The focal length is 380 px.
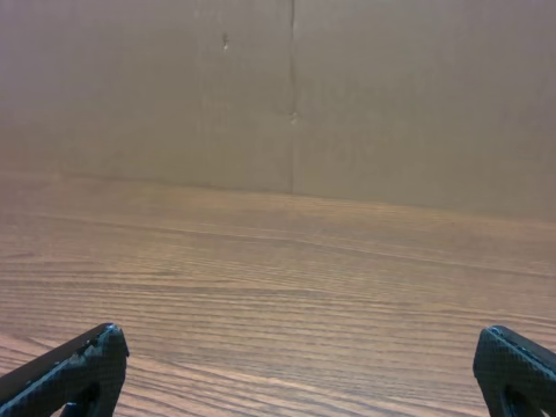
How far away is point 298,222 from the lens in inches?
21.88

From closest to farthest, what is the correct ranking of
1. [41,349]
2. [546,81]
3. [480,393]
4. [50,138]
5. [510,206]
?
[480,393]
[41,349]
[546,81]
[510,206]
[50,138]

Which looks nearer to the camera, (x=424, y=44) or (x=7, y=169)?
(x=424, y=44)

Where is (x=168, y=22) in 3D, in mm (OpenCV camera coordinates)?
(-160, -274, 560)

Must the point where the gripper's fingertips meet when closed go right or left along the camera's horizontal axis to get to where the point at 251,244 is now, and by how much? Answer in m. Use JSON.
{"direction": "left", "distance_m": 0.039}

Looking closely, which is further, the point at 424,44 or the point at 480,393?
the point at 424,44

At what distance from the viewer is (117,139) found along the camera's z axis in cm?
67.0

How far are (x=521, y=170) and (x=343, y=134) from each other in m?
0.275

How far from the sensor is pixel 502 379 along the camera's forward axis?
0.081 m

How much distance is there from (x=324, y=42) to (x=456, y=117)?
0.220 m

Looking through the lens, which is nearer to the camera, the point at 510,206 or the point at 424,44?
the point at 424,44

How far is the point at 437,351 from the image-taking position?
12.98 inches

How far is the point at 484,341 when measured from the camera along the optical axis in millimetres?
89

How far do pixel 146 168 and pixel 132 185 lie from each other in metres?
0.039

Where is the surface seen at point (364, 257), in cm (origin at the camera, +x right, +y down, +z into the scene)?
(11.0, 6.2, 47.1)

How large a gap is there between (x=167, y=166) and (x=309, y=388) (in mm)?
485

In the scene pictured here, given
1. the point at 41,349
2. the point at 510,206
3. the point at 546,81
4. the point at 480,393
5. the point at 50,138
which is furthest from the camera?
the point at 50,138

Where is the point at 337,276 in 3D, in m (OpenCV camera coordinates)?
(0.070, 0.079, 0.435)

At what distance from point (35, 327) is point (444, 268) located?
0.441 m

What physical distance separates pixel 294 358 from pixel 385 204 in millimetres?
355

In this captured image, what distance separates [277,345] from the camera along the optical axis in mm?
340

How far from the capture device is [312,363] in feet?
1.055

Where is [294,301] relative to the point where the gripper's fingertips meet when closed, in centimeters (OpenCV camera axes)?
(1.3, 6.3, 30.0)

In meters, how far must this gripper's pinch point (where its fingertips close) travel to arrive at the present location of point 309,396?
0.228

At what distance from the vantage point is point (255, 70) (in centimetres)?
56.5

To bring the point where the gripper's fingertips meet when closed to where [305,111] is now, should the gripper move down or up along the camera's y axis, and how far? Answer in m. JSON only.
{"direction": "up", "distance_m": 0.183}

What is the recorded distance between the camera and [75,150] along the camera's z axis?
0.698 m
